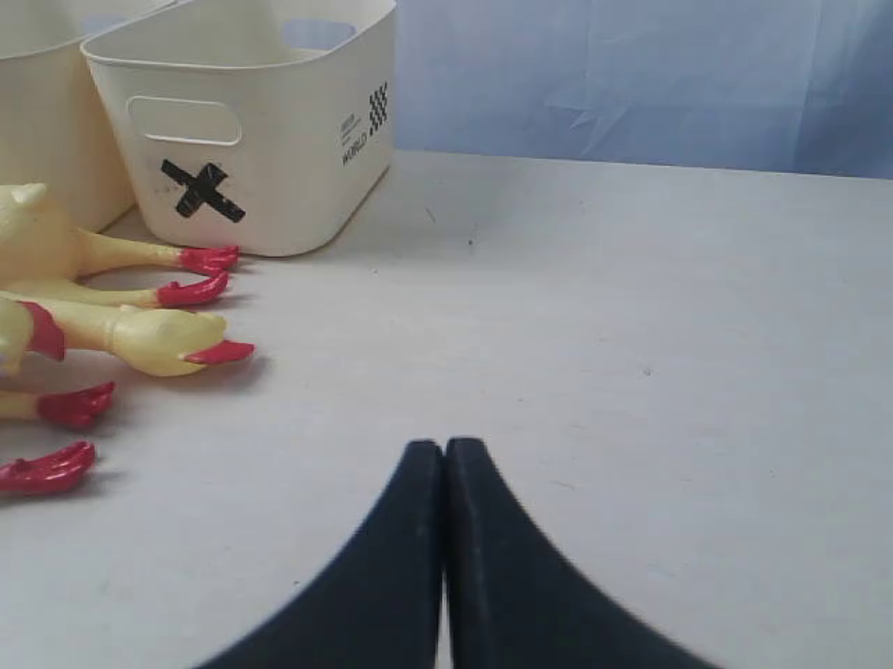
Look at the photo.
Prompt: Should the TCP slide left or right to align with the small white box at x=249, y=108?
Response: Left

Prompt: If we only count the gripper's forward direction, how far is the small white box at x=249, y=108 from the fingertips, in m?
Response: 0.349 m

Prompt: Up or down in my own frame, to aim at the small white box at x=249, y=108?
Response: Up

